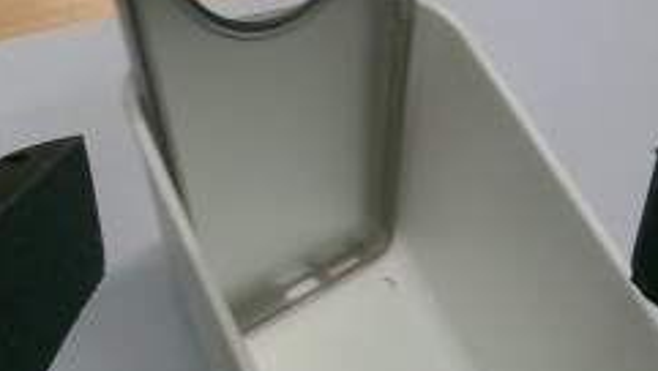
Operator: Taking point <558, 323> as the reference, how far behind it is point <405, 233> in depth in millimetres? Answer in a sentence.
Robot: The depth of point <405, 233> exceeds that of point <558, 323> by 64 mm.
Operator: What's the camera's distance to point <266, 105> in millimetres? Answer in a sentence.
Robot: From the viewpoint of this photo, point <266, 105> is 166 mm away.
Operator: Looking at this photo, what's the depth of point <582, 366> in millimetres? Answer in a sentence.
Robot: Looking through the camera, point <582, 366> is about 162 mm away.
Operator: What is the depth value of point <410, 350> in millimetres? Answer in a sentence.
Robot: Looking through the camera, point <410, 350> is about 216 mm away.
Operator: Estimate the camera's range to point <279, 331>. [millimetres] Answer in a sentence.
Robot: From the viewpoint of this photo, point <279, 331> is 213 mm away.
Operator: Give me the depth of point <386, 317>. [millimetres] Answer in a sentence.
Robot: From the lens, point <386, 317> is about 222 mm away.
